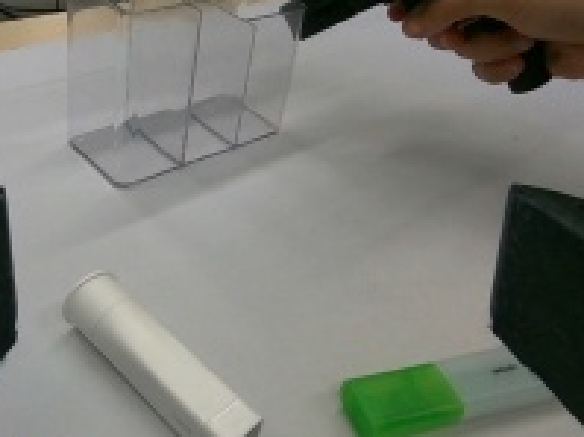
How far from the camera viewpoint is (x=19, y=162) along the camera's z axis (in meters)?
0.339

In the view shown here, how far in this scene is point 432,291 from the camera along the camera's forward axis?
0.325m

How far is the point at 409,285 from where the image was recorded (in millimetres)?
325

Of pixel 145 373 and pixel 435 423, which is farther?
pixel 435 423

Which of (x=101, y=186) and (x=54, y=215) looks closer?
(x=54, y=215)

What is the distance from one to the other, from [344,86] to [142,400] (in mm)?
318

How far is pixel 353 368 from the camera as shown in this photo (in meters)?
0.276

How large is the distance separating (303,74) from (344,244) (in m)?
0.201

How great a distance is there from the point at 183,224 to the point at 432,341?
131 millimetres

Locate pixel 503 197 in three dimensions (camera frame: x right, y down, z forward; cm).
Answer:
(12.6, -1.3, 40.7)

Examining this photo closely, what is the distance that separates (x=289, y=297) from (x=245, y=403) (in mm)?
80

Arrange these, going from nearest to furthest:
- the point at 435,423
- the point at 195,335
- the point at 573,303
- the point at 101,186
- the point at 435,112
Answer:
1. the point at 573,303
2. the point at 435,423
3. the point at 195,335
4. the point at 101,186
5. the point at 435,112

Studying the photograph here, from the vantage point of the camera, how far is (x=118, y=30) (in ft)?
0.931

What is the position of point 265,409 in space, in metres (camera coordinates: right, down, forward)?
(-0.011, 0.073, 0.250)

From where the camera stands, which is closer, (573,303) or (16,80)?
(573,303)

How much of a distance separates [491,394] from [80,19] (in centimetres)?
25.2

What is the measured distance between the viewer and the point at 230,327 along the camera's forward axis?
27.9 centimetres

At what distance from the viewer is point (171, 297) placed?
284 mm

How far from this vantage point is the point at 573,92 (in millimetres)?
559

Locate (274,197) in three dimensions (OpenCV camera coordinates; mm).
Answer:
(-11, -12, 360)

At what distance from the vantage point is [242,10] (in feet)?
1.216

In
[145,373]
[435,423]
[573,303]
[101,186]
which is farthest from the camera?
[101,186]

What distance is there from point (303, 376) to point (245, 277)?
0.196 feet
